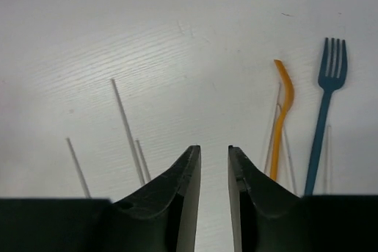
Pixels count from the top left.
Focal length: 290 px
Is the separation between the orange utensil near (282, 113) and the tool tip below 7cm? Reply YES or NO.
NO
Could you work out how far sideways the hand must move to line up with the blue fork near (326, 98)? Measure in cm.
right by 10.2cm
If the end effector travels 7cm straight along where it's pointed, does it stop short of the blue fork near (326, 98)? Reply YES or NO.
YES
